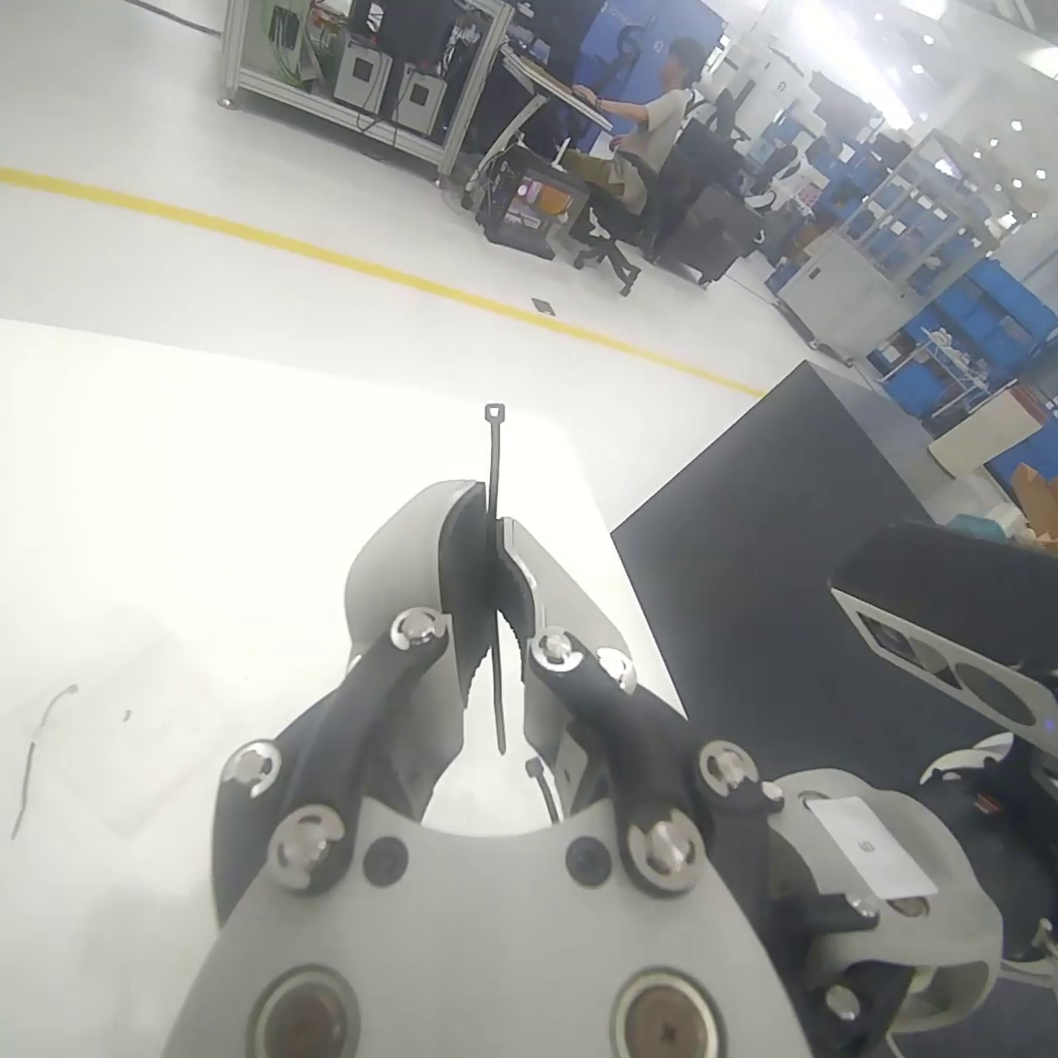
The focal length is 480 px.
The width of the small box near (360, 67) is 0.25 m.
